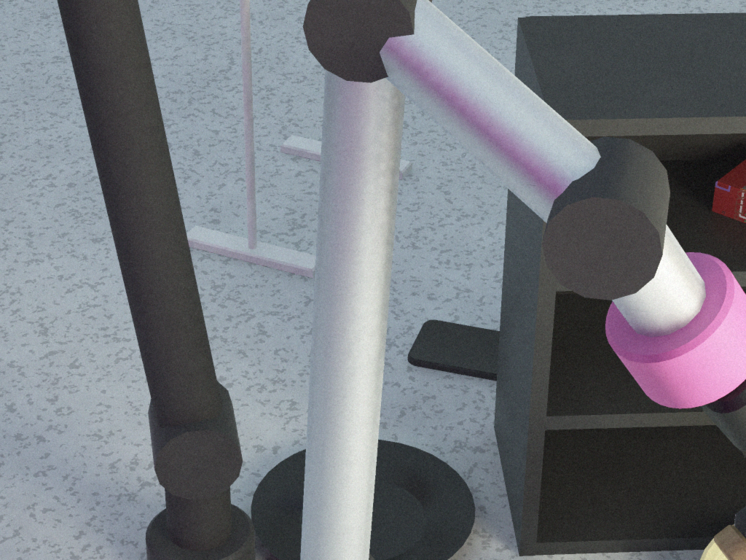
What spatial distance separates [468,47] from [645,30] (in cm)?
54.8

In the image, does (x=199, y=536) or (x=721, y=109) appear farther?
(x=199, y=536)

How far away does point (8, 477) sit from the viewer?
157.6 cm

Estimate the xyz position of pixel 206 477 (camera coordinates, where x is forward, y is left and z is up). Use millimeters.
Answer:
(1389, 133, -158)

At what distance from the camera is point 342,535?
1.09 metres

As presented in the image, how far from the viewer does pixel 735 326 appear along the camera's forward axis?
35.29 inches

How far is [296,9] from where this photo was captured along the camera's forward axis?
246.0 centimetres

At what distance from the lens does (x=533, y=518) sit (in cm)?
147.2

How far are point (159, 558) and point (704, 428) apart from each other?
1.731ft

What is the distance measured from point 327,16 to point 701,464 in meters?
0.82

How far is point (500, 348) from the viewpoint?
5.189 ft

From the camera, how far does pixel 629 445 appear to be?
1.60m

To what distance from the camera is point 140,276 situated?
1.30m

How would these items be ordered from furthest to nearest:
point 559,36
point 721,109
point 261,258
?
1. point 261,258
2. point 559,36
3. point 721,109

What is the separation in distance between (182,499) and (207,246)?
531 mm

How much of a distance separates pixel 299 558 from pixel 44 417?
327 millimetres

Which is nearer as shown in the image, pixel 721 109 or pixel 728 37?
pixel 721 109

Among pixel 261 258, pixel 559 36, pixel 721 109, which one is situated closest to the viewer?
pixel 721 109

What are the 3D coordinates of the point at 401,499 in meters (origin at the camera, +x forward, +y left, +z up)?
(1.549, -0.025, -0.195)

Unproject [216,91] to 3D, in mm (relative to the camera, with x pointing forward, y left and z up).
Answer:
(2239, 201, 242)

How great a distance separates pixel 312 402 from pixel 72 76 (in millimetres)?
1314

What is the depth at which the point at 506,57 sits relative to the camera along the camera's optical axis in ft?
7.65
